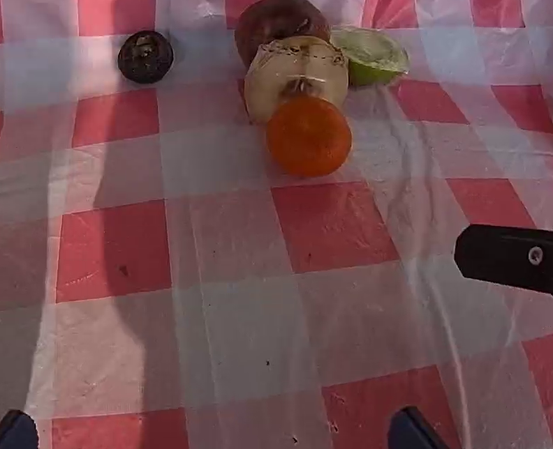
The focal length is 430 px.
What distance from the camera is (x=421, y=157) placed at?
269 millimetres

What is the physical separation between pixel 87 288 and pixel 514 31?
412 millimetres

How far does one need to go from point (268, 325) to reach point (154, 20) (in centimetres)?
23.7

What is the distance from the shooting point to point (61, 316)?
6.93 inches

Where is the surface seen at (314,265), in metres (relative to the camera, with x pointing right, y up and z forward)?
(0.018, -0.019, 0.207)

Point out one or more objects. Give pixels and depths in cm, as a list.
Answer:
- cut pale half fruit (297, 77): 23.7 cm
- small dark fruit (146, 57): 27.6 cm
- dark red round fruit (283, 24): 25.8 cm
- green half fruit (370, 56): 28.5 cm

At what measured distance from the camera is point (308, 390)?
6.61 inches

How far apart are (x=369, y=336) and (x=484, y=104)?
252mm

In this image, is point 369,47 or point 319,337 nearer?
point 319,337

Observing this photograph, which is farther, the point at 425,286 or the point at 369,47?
the point at 369,47

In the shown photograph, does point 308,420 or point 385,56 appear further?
point 385,56

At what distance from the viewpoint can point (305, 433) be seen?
15.6 centimetres

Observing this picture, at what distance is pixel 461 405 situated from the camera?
0.17 metres

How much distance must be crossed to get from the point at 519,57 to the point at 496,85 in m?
0.04

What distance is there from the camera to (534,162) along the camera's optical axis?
0.954ft

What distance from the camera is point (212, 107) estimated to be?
279 mm

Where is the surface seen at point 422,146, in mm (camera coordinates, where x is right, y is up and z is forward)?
(99, 55, 277)

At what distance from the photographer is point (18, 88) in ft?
0.87
